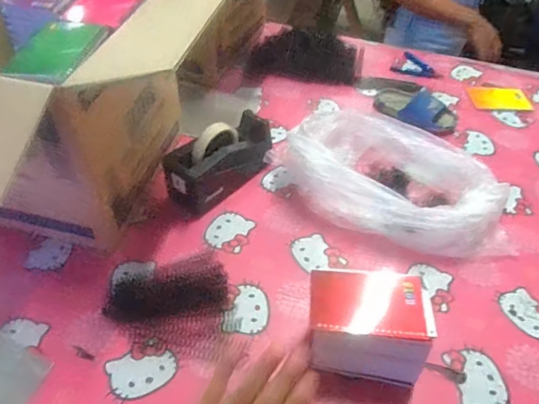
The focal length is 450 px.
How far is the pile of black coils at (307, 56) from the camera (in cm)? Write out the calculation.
Endpoints: (249, 56), (357, 64)
Actual span ~ 26.7 cm
Apparent span = sqrt((357 - 249)**2 + (64 - 56)**2) = 108 px
Distance from the camera = focal length * actual span / apparent span = 450 * 26.7 / 108 = 111.2 cm
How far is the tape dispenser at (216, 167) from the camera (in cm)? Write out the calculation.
Endpoints: (168, 194), (271, 137)
Actual span ~ 20.0 cm
Apparent span = sqrt((271 - 168)**2 + (194 - 137)**2) = 118 px
Distance from the camera = focal length * actual span / apparent span = 450 * 20.0 / 118 = 76.3 cm
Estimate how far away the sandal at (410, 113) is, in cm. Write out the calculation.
Endpoints: (376, 94), (456, 124)
Actual span ~ 18.1 cm
Apparent span = sqrt((456 - 376)**2 + (124 - 94)**2) = 85 px
Distance from the camera = focal length * actual span / apparent span = 450 * 18.1 / 85 = 95.8 cm
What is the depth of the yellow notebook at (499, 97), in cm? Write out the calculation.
Endpoints: (469, 98), (528, 99)
Actual span ~ 13.5 cm
Apparent span = sqrt((528 - 469)**2 + (99 - 98)**2) = 59 px
Distance from the camera = focal length * actual span / apparent span = 450 * 13.5 / 59 = 103.0 cm
